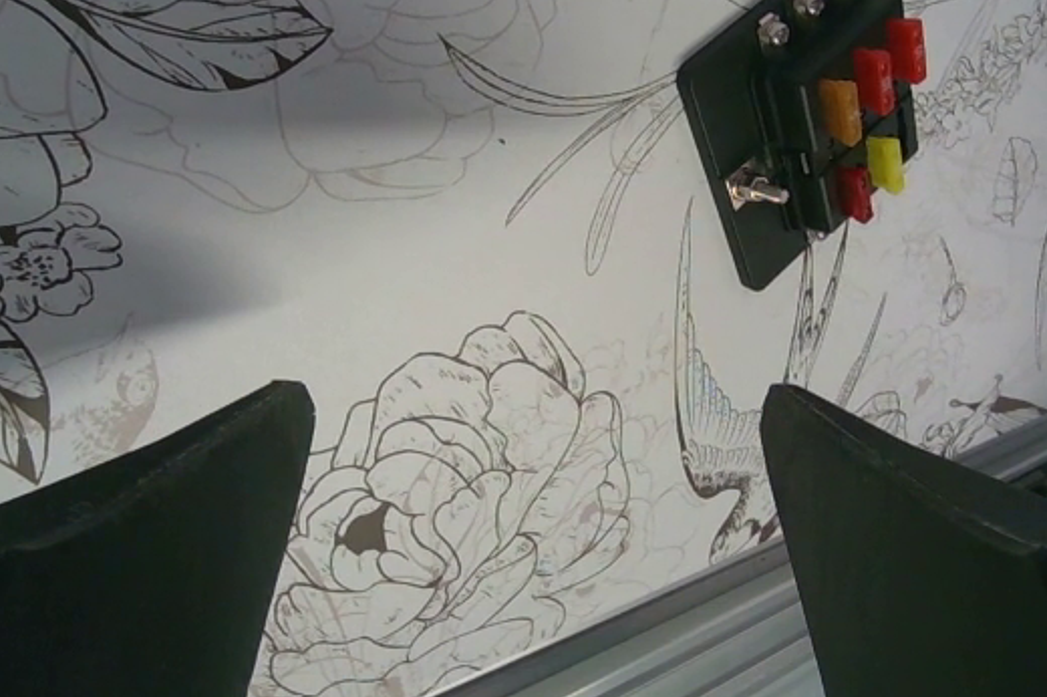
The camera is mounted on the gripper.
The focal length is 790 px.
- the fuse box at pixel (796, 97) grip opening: 7.2 centimeters
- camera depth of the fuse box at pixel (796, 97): 21.5 centimeters
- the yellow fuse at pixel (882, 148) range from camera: 23.3 centimeters
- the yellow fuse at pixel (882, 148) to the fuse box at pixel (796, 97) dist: 3.8 centimeters
